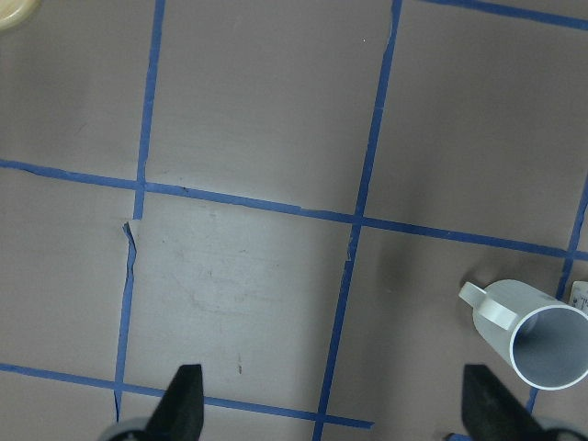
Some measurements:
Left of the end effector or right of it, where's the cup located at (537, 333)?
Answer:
right
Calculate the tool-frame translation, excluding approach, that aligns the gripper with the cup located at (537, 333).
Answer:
25 cm right, 10 cm down
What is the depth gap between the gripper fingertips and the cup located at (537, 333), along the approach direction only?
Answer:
about 30 cm
